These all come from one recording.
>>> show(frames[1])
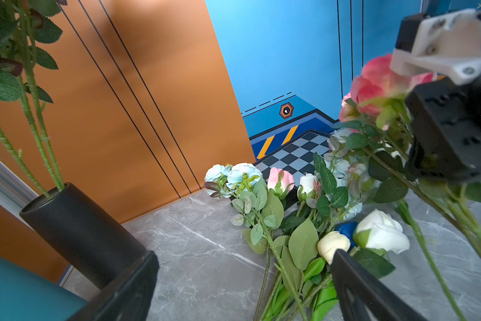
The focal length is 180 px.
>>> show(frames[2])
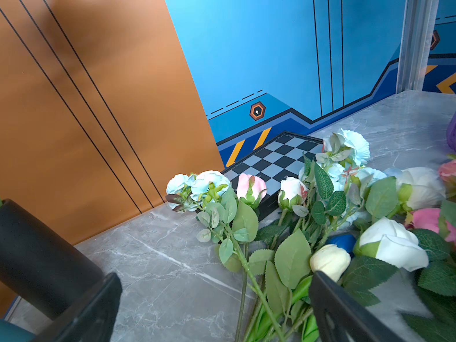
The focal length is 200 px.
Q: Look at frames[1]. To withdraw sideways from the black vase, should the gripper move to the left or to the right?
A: Right.
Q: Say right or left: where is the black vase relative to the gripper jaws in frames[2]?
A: Left.
